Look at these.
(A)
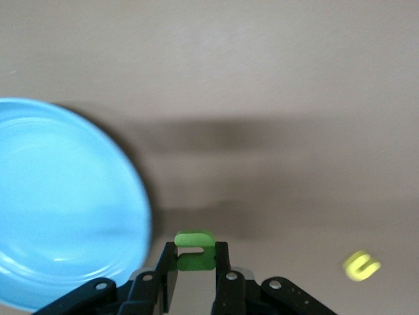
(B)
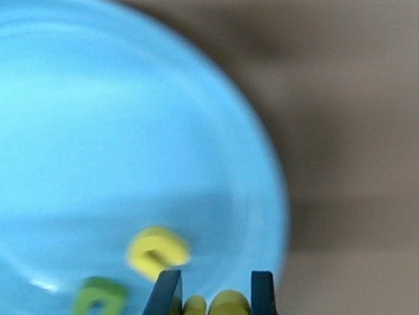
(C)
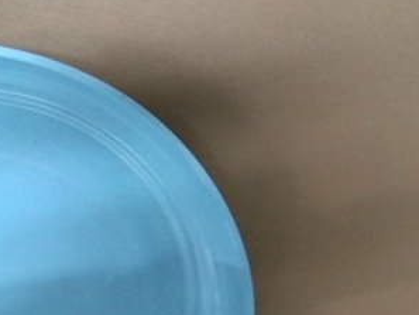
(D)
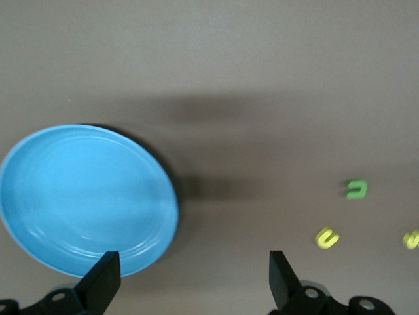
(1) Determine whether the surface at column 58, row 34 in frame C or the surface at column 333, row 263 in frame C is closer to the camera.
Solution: the surface at column 58, row 34 in frame C
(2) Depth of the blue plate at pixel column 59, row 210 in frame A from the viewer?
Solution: approximately 233mm
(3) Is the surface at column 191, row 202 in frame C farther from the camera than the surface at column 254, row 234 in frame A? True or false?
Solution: false
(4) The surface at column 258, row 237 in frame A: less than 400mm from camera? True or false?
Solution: true
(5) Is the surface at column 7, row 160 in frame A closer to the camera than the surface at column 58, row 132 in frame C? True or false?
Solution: false
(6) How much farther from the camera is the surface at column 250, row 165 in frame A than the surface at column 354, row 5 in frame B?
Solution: 48mm
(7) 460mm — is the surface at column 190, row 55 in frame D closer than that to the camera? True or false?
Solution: true
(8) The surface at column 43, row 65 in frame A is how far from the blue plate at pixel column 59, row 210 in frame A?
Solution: approximately 127mm
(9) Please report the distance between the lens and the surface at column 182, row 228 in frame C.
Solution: approximately 198mm
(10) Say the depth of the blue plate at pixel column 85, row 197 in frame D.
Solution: approximately 303mm
